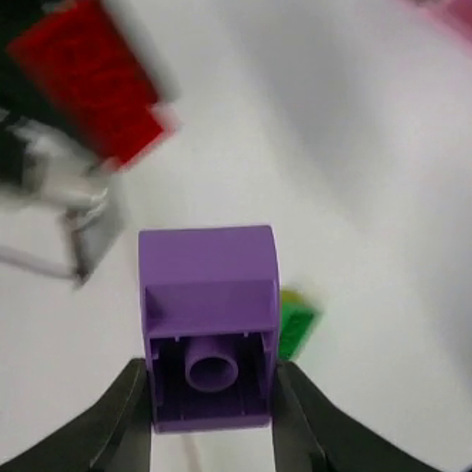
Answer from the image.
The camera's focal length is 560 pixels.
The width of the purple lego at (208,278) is thirty-one millimetres.
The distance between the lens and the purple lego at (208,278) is one hundred twenty-six millimetres.
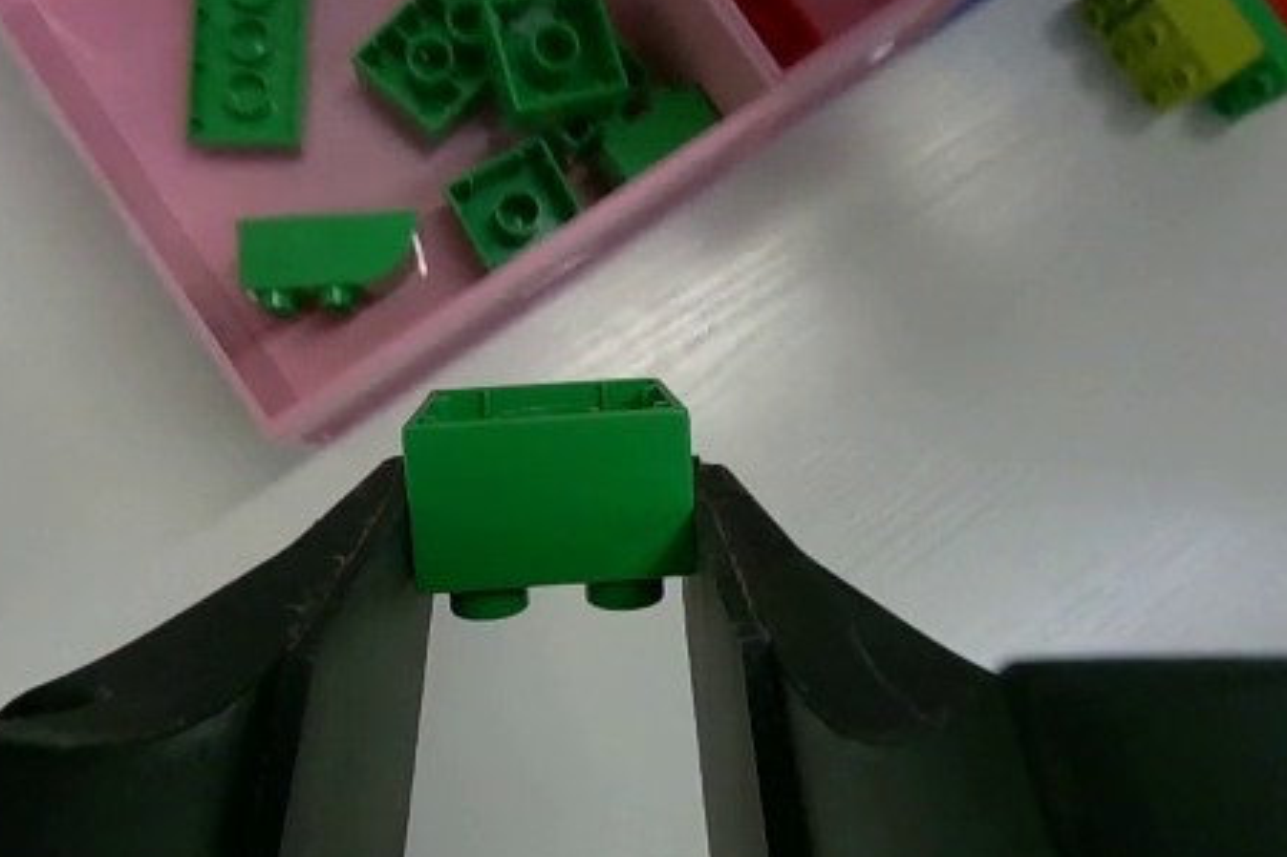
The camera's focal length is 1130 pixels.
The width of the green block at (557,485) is thirty-one millimetres.
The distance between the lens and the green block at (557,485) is one hundred twenty-five millimetres.
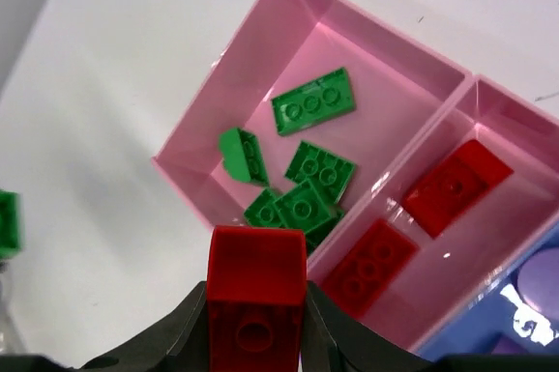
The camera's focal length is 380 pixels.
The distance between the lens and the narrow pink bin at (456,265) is two hundred fifty-two millimetres.
